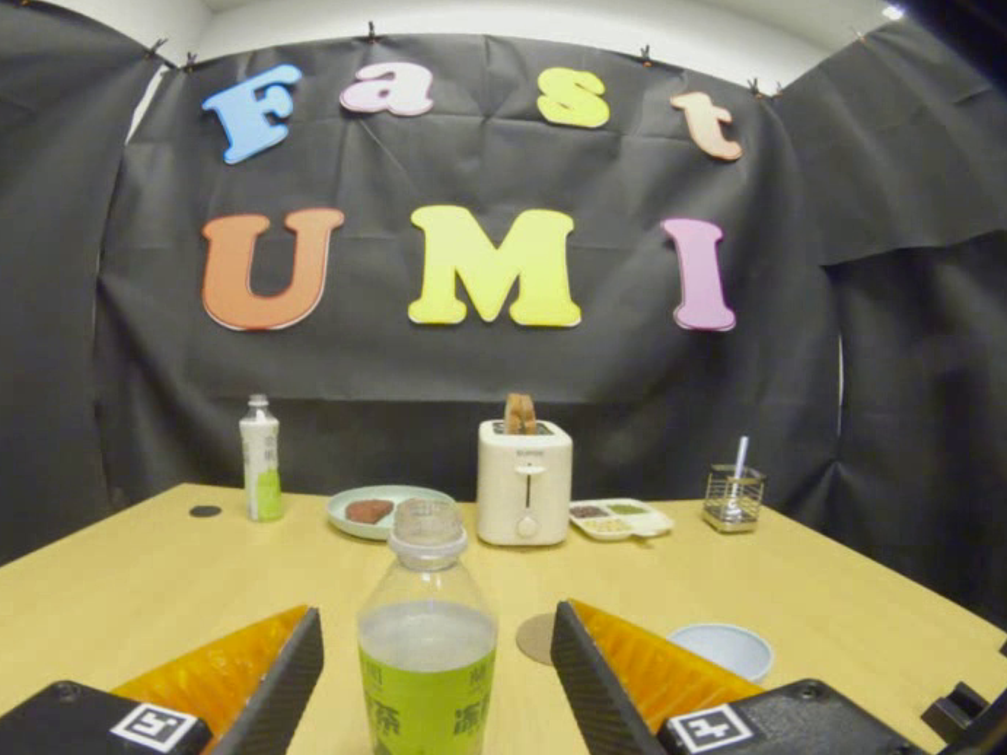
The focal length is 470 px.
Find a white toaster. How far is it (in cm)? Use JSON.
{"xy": [526, 462], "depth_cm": 59.5}
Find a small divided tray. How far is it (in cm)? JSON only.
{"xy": [617, 516], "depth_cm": 68.9}
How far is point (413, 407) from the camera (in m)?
0.889
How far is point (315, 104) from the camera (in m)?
0.844
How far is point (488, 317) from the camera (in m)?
0.895
